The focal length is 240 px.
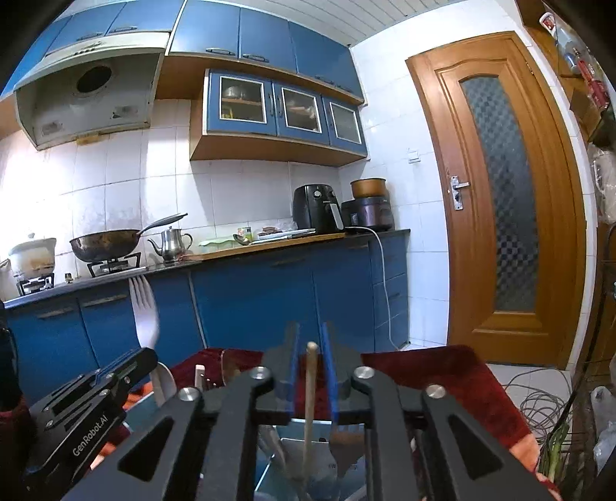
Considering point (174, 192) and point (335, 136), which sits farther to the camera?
point (335, 136)

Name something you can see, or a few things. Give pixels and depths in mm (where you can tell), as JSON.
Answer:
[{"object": "blue holder", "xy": [277, 463], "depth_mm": 119}, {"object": "dark fork", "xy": [347, 443]}, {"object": "wooden stick-like handle", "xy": [311, 389], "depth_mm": 107}]

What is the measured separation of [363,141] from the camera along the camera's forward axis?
1440 mm

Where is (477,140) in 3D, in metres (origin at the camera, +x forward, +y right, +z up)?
(0.848, 0.862, 0.648)

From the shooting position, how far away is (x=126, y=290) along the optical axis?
0.524 metres

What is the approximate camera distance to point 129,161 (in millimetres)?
849

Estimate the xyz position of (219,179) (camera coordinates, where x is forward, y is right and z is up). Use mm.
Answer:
(1169, -492, 487)

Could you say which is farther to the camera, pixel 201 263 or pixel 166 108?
pixel 166 108

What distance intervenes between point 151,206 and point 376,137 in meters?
1.440

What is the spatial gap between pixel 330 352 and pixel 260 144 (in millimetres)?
1206

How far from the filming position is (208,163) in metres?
1.124

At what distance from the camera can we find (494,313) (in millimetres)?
958

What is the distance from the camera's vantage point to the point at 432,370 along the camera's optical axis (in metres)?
0.303

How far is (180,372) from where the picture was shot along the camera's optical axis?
0.373 m

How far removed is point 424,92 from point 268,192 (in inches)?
44.80

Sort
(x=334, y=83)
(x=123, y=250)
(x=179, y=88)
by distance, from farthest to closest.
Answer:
(x=334, y=83) → (x=179, y=88) → (x=123, y=250)

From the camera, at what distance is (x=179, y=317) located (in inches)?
24.65

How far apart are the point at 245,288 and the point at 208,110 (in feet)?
2.637
